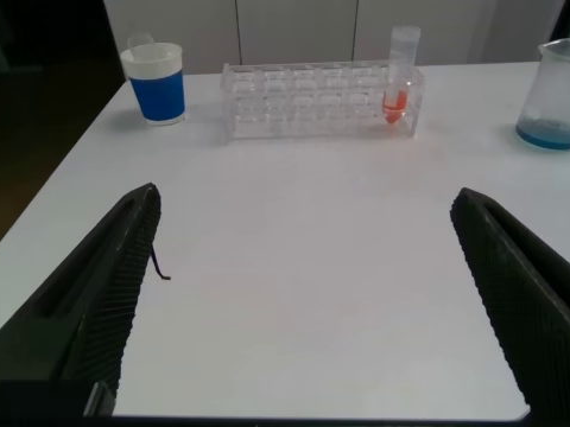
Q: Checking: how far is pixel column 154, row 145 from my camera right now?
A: 19.0 inches
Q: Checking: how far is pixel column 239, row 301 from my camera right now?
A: 11.8 inches
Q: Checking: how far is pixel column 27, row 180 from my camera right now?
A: 69.6 inches
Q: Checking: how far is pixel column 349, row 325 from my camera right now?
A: 11.1 inches
